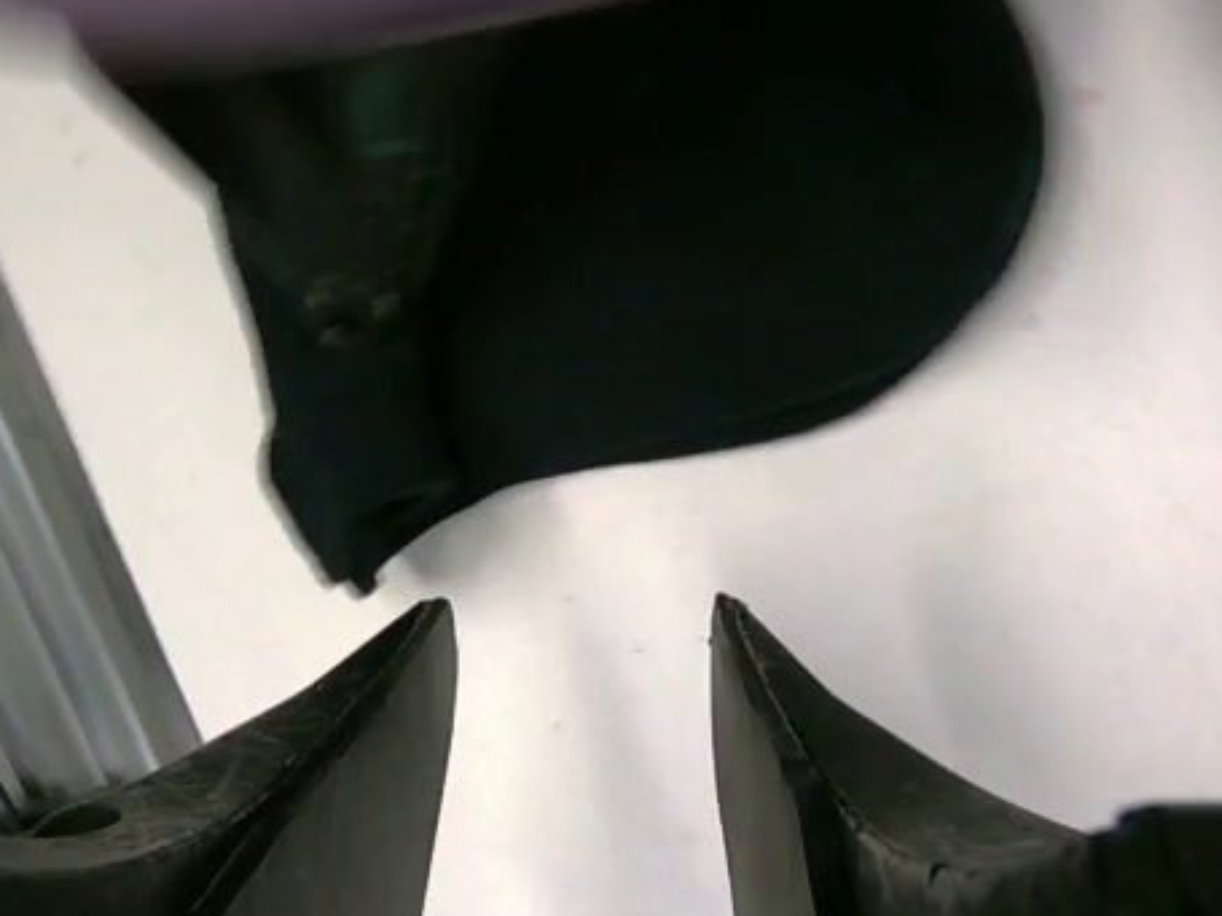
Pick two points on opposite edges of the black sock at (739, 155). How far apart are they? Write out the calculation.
Actual size ≈ 14.9 cm
Edge pixels: (258, 330), (1026, 51)
Apparent size = √((1026 - 258)² + (330 - 51)²) = 817 px
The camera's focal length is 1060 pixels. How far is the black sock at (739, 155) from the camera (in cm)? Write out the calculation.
Depth = focal length × actual size / apparent size = 1060 × 14.9 / 817 = 19.3 cm
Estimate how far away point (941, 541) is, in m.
0.210
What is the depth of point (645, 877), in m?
0.250
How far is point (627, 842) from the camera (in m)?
0.249
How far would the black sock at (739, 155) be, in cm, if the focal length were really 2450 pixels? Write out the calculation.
Depth = focal length × actual size / apparent size = 2450 × 14.9 / 817 = 44.7 cm
